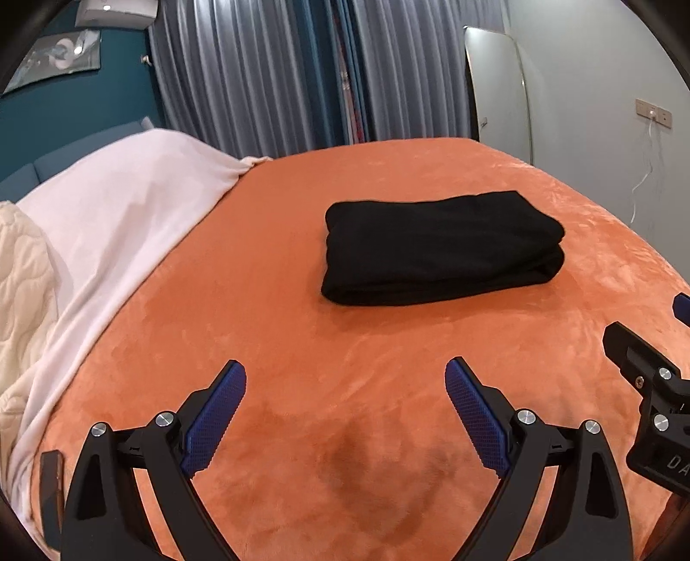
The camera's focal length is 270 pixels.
Input: I want to know how far the point at (380, 139) is from the camera. No need to be exact. Don't use digits.
Output: One thousand six hundred twenty-eight millimetres
Input: From the camera's point of view, which is nearer: the point at (474, 288) or the point at (254, 485)?
Output: The point at (254, 485)
Input: State how much farther from the camera the point at (151, 118) is than the point at (212, 175). No need to be exact. Don't use digits.
Output: Four hundred ninety-five millimetres
Input: how far is it the point at (474, 288) to the point at (151, 118)
No need to be exact. Don't use digits.
Output: Two thousand three hundred sixty-six millimetres
